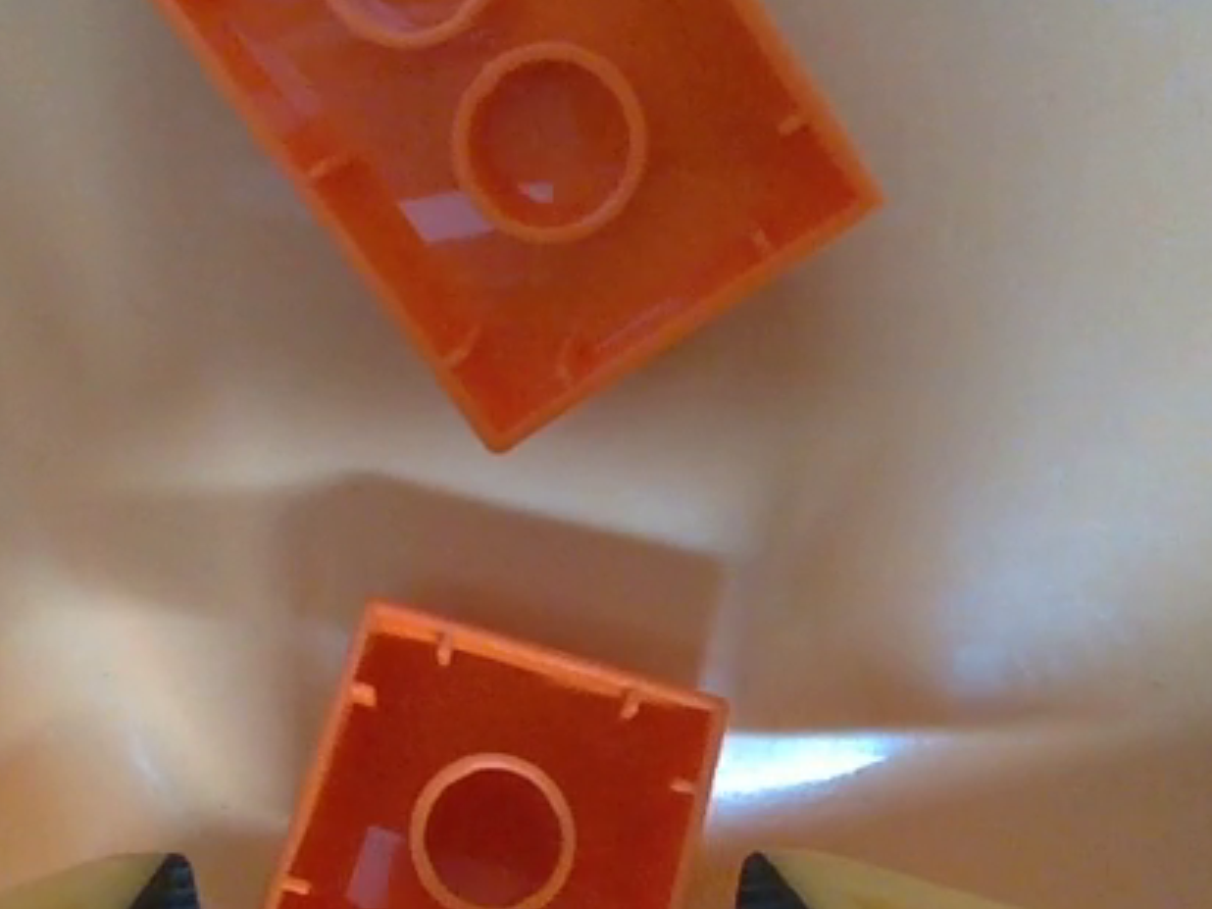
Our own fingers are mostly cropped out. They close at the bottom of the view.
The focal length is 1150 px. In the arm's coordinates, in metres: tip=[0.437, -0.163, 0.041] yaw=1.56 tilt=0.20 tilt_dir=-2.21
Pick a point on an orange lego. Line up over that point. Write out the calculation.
Orange lego: at (472, 7)
Spot straight below the gripper: (481, 845)
Error right in the picture ~ 0.000 m
Error up in the picture ~ 0.069 m
Picture right, in the arm's axes = (cos(yaw), sin(yaw)) = (cos(1.56), sin(1.56)) = (0.011, 1.000)
Picture up, in the arm's axes = (-sin(yaw), cos(yaw)) = (-1.000, 0.011)
Move = error right * picture right + error up * picture up = 0.000 * (0.011, 1.000) + 0.069 * (-1.000, 0.011) = (-0.069, 0.001) m
New position = tip + move = (0.437, -0.163) + (-0.069, 0.001) = (0.368, -0.162) m
Distance to move = sqrt((-0.069)**2 + 0.001**2) = 0.069 m
Lined up to begin with (within 0.02 m)? 0.069 >= 0.02, so no
